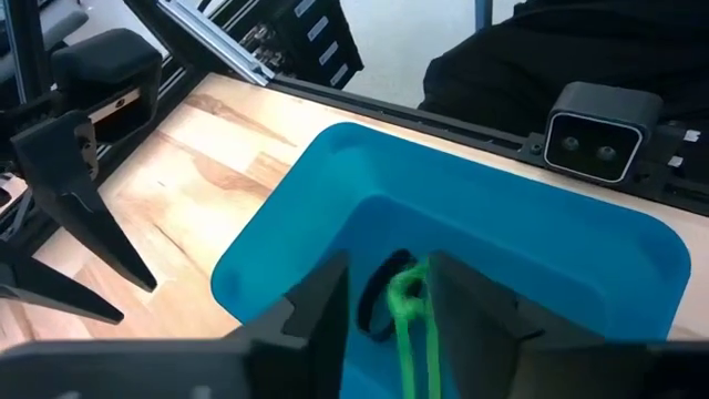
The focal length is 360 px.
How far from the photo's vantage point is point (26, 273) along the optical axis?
132 mm

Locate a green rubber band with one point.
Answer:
[410,290]

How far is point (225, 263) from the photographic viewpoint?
0.196 meters

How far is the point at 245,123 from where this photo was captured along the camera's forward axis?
0.369 metres

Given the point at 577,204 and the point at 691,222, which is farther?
the point at 691,222

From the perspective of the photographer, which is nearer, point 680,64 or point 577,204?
point 577,204

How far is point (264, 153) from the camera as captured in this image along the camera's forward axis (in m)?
0.336

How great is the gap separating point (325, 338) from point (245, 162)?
0.974 ft

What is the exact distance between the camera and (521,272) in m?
0.204

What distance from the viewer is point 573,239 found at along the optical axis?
6.90 inches

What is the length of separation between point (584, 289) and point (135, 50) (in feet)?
0.853

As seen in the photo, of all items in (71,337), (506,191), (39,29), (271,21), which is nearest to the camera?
(506,191)

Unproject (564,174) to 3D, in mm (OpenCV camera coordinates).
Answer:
(130, -18, 224)

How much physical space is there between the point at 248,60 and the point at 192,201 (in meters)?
0.169

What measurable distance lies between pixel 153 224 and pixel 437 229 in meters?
0.264

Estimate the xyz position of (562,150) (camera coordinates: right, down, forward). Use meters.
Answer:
(0.118, -0.030, 0.206)

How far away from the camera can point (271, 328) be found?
0.199 feet

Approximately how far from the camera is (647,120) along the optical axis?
0.170m
